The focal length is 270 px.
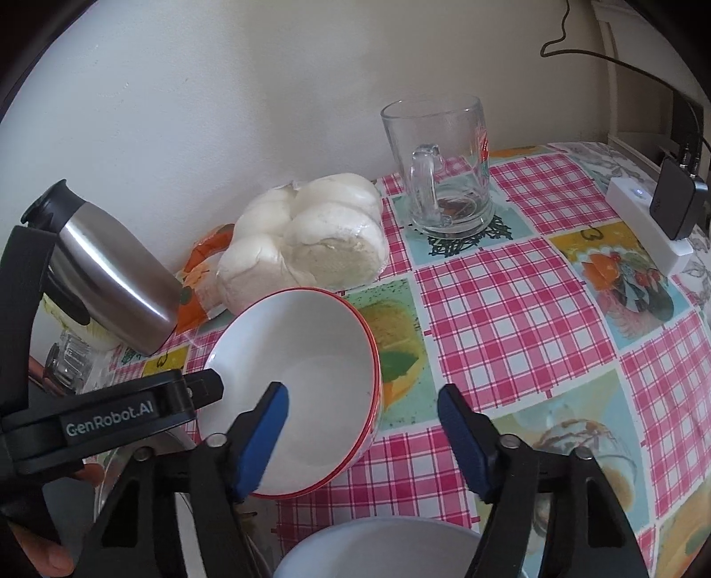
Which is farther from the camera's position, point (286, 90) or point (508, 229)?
point (286, 90)

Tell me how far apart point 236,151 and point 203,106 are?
0.089m

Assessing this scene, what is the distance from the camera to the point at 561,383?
5.04 inches

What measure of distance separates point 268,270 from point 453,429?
0.536 feet

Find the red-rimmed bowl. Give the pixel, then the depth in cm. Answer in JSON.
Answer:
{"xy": [307, 356], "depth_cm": 18.3}

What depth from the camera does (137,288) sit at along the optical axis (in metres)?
0.252

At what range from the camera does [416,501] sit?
0.124 meters

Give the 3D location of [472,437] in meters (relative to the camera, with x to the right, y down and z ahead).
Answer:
(0.036, 0.039, 0.075)

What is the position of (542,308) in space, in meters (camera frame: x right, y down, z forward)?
(0.125, -0.003, 0.157)

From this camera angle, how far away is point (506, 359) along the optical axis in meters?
0.150

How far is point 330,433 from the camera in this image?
0.158m

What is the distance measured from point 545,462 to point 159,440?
0.209m

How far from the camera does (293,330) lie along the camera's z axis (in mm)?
170

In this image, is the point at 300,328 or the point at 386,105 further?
the point at 386,105

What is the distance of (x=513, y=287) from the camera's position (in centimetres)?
17.5

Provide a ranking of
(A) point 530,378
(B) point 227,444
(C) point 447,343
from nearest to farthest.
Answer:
(B) point 227,444 < (A) point 530,378 < (C) point 447,343

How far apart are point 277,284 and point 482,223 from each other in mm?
181

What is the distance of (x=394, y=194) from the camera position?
0.969ft
